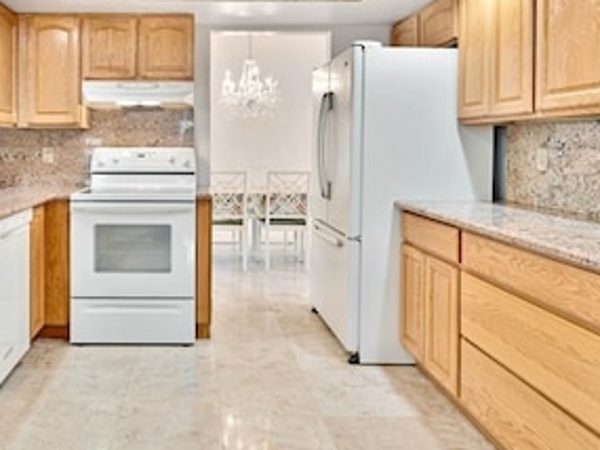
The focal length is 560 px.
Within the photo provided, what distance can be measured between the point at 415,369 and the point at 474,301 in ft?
2.91

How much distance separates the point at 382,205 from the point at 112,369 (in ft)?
5.49

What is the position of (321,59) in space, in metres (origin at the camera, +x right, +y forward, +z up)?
(0.24, 7.46, 2.27)

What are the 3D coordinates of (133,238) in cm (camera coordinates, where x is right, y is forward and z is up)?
(-100, 321, -7)

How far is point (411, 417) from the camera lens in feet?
8.76

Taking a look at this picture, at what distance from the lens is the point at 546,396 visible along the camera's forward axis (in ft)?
6.66

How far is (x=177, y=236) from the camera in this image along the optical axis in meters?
3.24

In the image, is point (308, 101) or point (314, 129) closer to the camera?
point (314, 129)

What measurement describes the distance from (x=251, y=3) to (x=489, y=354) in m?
2.37

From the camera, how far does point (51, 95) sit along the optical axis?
138 inches

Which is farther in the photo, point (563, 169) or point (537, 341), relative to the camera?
point (563, 169)

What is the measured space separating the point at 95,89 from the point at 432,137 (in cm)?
213

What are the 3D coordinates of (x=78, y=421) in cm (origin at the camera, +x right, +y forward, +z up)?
(-95, 237, -83)

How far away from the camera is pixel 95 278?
318 centimetres

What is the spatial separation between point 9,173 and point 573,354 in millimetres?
3564

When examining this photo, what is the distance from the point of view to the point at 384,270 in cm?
317

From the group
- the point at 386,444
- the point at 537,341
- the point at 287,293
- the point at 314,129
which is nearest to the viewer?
the point at 537,341

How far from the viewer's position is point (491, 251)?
2.30 m

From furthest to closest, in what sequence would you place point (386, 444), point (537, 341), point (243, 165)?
1. point (243, 165)
2. point (386, 444)
3. point (537, 341)

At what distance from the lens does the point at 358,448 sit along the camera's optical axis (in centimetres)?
236

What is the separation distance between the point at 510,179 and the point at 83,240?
241 centimetres

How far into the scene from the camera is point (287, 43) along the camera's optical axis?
283 inches
